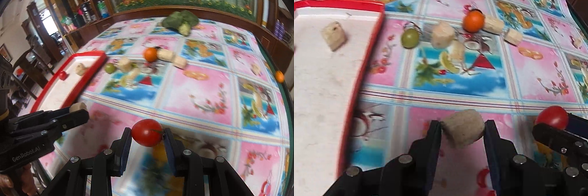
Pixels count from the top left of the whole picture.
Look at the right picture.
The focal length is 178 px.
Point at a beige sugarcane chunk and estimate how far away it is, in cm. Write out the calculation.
Position in the image: (466, 128)
Edges: (446, 136), (482, 118)
Size in pixels = √((482 − 446)² + (136 − 118)²) = 40 px
Real size ≈ 2.7 cm
Depth = focal length × real size ÷ size in pixels = 178 × 2.7 ÷ 40 = 12.0 cm
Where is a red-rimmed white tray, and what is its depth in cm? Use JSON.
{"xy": [365, 53], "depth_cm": 17.2}
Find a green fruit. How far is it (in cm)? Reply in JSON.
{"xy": [409, 38], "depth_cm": 21.8}
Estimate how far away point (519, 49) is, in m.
0.289
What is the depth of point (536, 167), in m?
0.070
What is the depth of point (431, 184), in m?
0.073
